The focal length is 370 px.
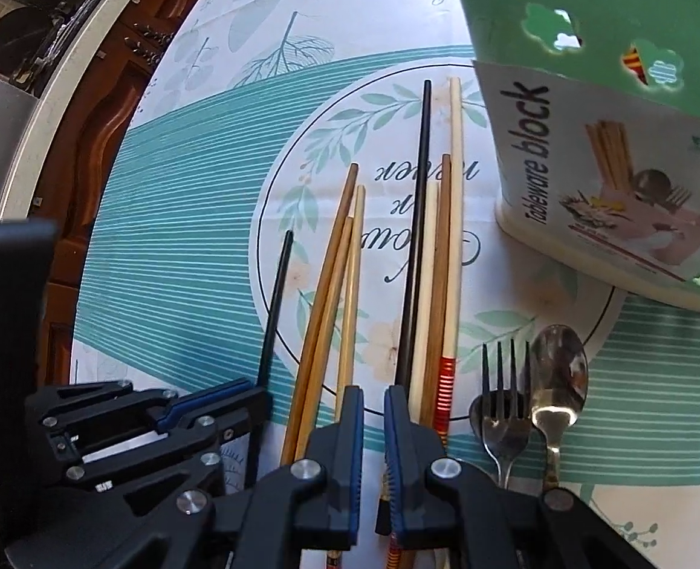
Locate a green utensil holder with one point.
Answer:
(673, 34)

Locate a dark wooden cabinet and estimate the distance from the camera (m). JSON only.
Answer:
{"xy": [92, 113], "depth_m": 0.394}

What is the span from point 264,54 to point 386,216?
0.666 feet

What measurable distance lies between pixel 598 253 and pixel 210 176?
9.86 inches

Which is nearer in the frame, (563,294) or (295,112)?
(563,294)

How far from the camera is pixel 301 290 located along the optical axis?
202 millimetres

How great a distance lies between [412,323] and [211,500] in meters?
0.118

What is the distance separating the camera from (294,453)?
0.580 feet

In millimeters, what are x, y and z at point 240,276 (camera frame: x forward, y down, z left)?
(220, -5, 67)

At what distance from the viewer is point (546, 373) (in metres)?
0.126

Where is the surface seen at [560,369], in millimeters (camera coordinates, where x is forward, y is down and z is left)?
(124, 32, -81)

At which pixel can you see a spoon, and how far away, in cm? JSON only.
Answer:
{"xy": [558, 367], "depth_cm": 12.4}

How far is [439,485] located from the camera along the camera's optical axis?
73 millimetres

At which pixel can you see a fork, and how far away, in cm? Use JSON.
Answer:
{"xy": [503, 398], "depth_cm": 13.3}

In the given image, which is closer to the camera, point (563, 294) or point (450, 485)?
point (450, 485)

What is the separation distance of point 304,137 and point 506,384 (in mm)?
187

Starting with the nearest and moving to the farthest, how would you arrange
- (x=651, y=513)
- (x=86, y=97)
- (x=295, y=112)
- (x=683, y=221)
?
(x=683, y=221) < (x=651, y=513) < (x=295, y=112) < (x=86, y=97)

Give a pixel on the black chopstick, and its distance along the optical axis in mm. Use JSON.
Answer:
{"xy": [277, 295], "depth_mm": 205}

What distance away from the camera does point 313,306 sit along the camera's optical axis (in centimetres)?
18.7

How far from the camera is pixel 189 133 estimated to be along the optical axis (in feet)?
0.924

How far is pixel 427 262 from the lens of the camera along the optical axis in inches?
6.68

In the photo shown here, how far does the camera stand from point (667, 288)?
107 millimetres
